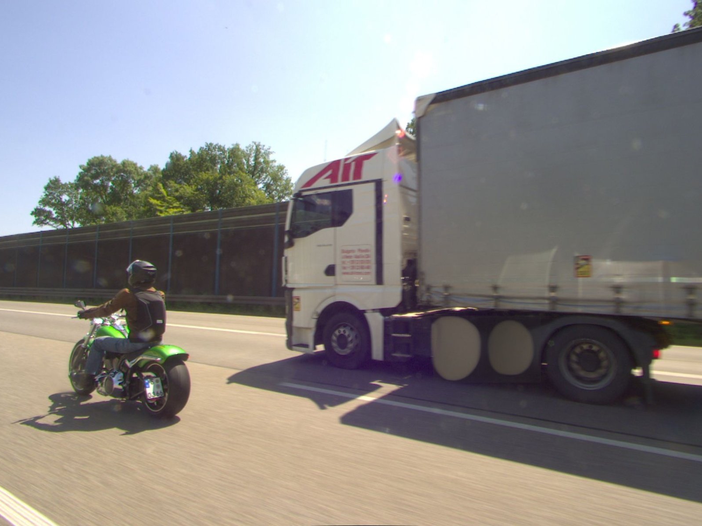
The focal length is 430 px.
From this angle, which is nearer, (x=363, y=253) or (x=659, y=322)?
(x=659, y=322)

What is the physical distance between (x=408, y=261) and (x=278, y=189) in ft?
212

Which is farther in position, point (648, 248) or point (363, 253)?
point (363, 253)

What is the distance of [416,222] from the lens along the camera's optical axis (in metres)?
6.39

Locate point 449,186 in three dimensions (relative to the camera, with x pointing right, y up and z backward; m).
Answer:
(1.39, 1.04, -6.05)

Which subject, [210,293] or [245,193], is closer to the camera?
[210,293]

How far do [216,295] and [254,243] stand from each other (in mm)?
2934

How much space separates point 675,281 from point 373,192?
4092 millimetres

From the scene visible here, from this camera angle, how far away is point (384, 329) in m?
6.72

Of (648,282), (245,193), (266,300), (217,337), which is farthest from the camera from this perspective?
(245,193)

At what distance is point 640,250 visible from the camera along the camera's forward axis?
482 centimetres

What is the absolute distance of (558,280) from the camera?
517cm

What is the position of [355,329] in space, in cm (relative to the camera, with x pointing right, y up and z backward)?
(7, -105, -703)

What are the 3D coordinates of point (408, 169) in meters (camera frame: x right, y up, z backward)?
(0.87, 1.34, -6.46)

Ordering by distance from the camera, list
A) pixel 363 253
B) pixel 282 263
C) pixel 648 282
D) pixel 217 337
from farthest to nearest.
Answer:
pixel 282 263 → pixel 217 337 → pixel 363 253 → pixel 648 282

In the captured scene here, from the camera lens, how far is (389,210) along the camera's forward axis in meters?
6.66

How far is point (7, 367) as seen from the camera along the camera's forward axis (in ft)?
23.5

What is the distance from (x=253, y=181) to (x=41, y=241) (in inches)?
1218

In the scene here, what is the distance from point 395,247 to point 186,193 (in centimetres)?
5299

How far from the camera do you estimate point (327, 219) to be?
24.0 ft

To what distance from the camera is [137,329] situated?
494 cm

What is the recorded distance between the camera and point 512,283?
5.50 metres

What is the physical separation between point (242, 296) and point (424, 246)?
1319 centimetres
